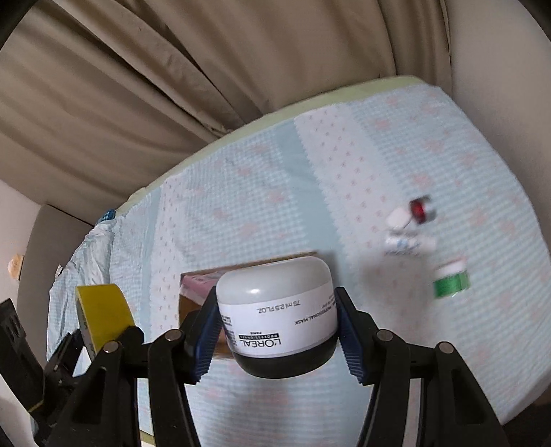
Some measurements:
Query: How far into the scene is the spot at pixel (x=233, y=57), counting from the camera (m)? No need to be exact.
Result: 0.57 m.
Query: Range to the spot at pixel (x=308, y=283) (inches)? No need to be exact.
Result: 3 in.
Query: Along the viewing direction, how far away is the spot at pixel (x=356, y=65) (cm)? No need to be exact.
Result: 57 cm.
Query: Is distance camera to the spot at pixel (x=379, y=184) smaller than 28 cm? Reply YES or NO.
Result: NO.
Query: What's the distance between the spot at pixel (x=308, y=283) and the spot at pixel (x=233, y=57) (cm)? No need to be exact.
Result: 76 cm.
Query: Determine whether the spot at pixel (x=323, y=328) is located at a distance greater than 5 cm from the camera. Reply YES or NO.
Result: YES.
